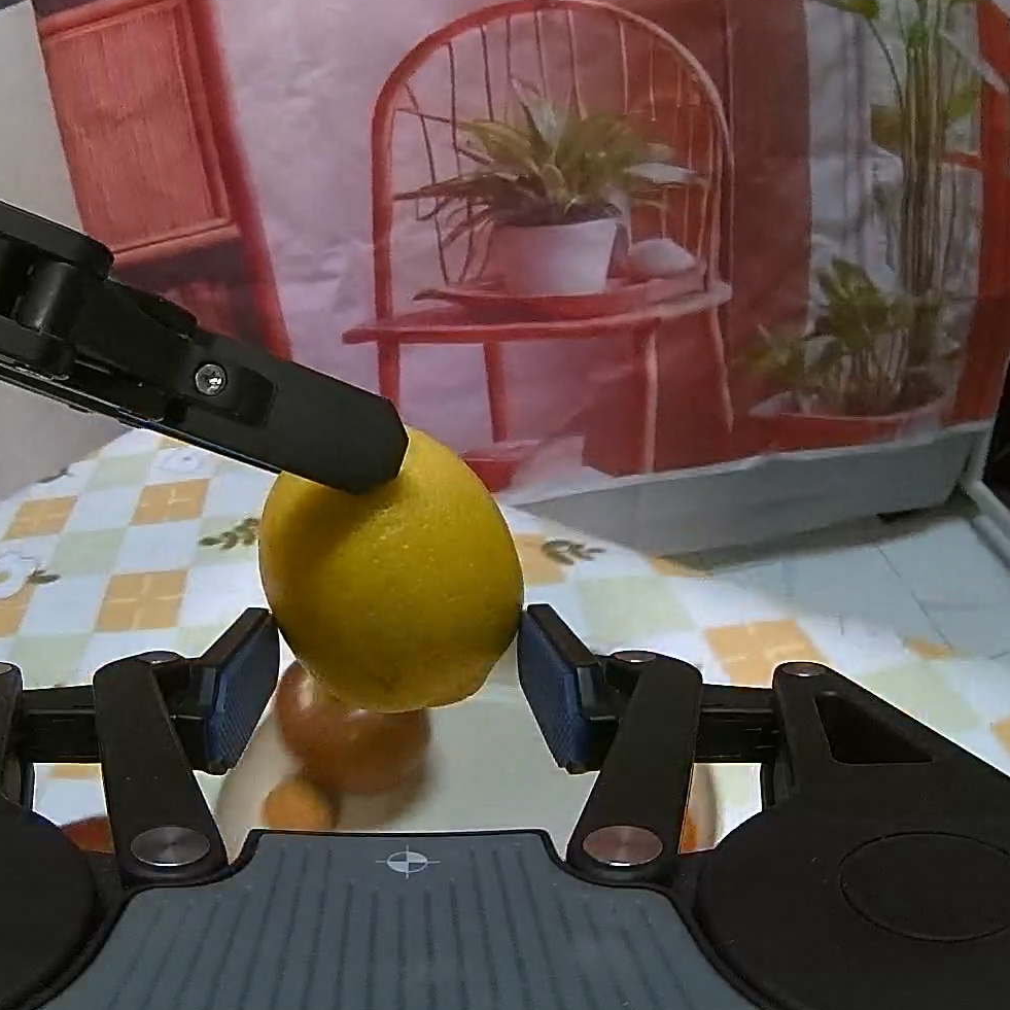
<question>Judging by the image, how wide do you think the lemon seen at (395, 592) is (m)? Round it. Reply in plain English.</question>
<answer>The span of the lemon seen at (395, 592) from edge to edge is 0.05 meters.</answer>
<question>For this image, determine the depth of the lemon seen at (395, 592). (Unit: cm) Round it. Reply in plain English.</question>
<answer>In camera coordinates, the lemon seen at (395, 592) has a depth of 13 centimeters.</answer>
